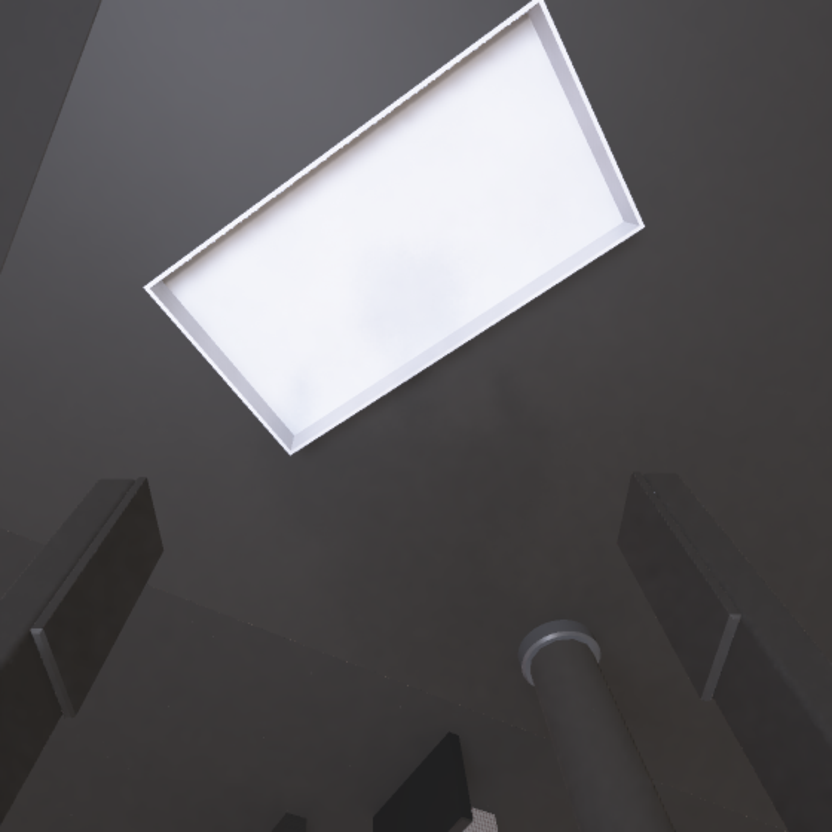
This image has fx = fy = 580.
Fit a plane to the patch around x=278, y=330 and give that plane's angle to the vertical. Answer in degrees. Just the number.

90

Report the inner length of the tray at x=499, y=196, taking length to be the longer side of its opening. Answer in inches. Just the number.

13

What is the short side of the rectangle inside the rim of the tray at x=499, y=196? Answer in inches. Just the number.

7

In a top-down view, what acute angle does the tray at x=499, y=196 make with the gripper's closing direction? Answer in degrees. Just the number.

34

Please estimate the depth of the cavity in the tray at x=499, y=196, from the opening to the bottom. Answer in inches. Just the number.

1

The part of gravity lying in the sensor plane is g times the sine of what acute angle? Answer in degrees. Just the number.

25

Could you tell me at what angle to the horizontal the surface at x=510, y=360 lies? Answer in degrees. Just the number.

0

